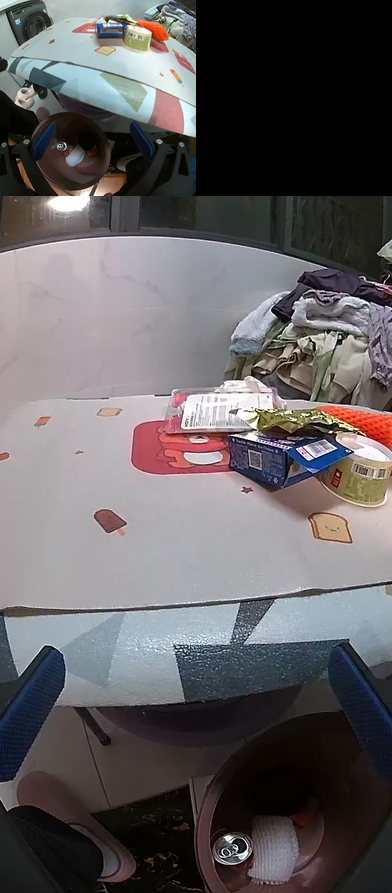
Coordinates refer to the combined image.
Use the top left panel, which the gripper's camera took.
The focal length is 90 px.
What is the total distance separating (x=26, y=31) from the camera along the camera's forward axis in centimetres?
52.9

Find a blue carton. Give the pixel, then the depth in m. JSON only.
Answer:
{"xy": [110, 30], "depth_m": 0.202}

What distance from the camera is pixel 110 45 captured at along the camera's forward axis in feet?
0.692

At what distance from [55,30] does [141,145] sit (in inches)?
20.39

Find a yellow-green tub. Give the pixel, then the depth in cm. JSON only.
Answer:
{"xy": [138, 38], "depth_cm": 17.3}

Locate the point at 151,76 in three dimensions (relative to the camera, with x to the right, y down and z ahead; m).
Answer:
(0.106, -0.042, 0.155)

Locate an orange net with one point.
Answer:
(152, 29)

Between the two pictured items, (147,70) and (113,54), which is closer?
(147,70)

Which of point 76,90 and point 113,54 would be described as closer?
point 76,90

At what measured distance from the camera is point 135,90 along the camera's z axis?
14.2 centimetres

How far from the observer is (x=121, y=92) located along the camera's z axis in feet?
0.466

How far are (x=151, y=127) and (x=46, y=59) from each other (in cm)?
77.3

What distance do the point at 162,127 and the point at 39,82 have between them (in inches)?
9.91

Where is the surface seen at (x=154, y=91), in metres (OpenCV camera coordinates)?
(0.097, -0.010, 0.139)

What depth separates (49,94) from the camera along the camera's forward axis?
2.386ft

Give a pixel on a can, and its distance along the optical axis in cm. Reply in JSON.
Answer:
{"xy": [61, 146], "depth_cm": 37.3}

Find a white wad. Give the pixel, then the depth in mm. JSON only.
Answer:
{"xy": [76, 156], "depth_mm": 391}

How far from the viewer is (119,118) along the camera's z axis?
25.54 inches

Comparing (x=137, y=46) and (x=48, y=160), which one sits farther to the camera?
(x=48, y=160)

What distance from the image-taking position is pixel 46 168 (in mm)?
232

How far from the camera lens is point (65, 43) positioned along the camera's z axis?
9.03 inches

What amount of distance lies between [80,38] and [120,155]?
63.4 centimetres

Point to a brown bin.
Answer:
(92, 175)
